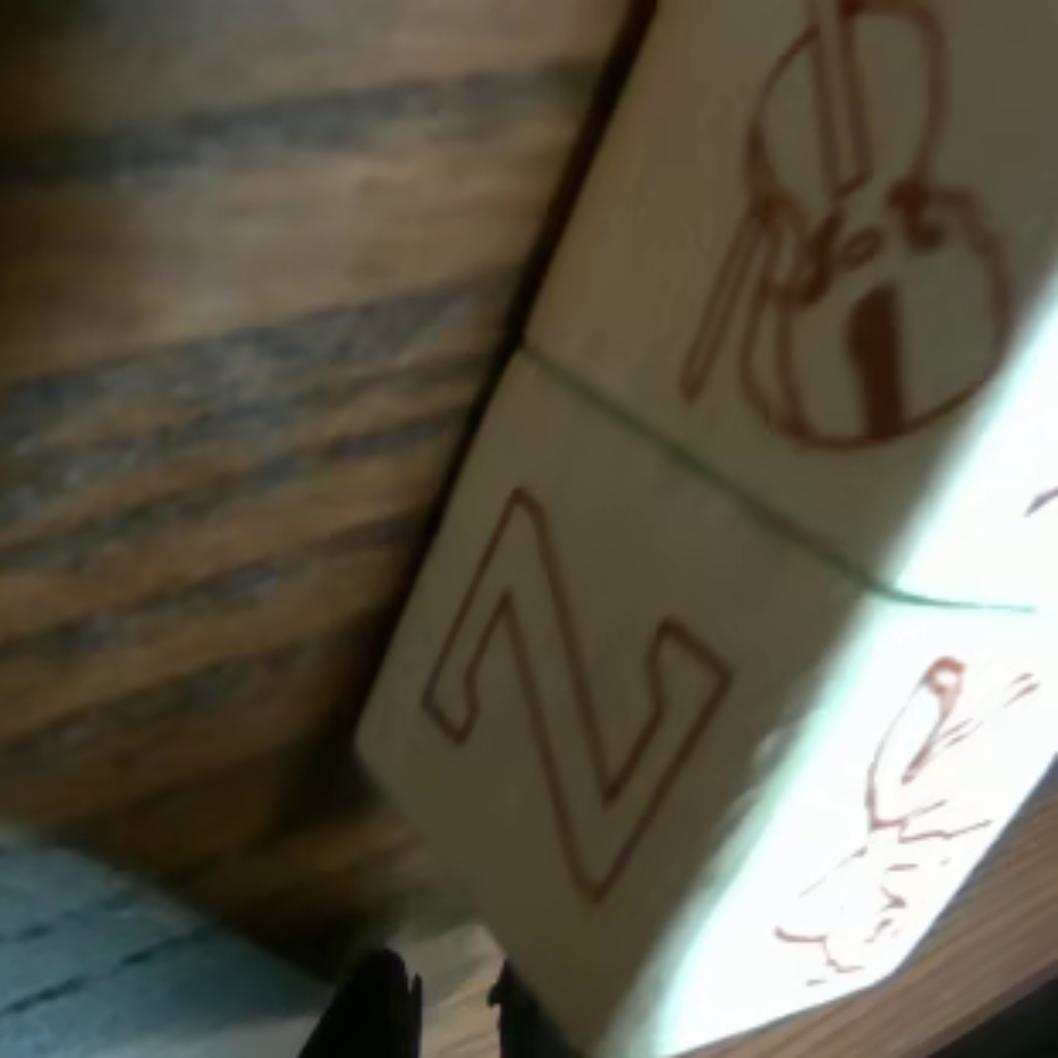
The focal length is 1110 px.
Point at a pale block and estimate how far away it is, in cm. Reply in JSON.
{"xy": [705, 746], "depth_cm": 5.5}
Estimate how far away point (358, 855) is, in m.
0.09
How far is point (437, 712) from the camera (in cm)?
7.0
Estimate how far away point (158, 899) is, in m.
0.08
